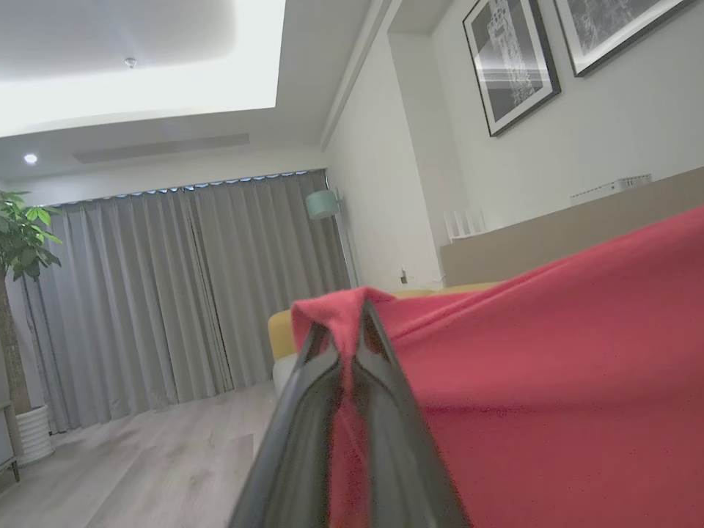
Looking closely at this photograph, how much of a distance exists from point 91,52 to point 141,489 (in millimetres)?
2534

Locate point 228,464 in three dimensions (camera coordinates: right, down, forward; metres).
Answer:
(-0.634, 1.031, 1.770)

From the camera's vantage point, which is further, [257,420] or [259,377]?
[259,377]

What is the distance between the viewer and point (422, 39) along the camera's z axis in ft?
7.084

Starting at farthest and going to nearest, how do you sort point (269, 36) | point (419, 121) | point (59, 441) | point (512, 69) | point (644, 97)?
point (59, 441)
point (269, 36)
point (419, 121)
point (512, 69)
point (644, 97)

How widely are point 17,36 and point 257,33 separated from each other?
1339 mm

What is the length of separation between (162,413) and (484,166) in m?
3.132

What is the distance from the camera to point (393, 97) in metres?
2.170

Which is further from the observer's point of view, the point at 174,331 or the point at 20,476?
the point at 174,331

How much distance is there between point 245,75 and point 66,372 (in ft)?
9.739

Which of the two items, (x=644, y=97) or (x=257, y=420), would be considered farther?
(x=257, y=420)

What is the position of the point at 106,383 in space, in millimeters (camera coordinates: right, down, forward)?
(-2231, 1090, 3121)

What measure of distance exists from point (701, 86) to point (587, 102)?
0.363 metres

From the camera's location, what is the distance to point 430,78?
2139 mm

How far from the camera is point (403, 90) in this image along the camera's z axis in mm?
2082

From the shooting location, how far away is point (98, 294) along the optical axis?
3.198 m

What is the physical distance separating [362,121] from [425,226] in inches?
42.81

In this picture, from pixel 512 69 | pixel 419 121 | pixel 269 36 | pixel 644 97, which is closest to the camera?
pixel 644 97

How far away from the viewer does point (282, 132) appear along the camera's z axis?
3.451 meters

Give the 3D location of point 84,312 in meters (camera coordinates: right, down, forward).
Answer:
(-2.434, 0.436, 3.148)

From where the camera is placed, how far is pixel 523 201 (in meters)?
1.705

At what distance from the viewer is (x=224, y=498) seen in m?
1.442

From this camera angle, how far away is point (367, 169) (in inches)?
109.08
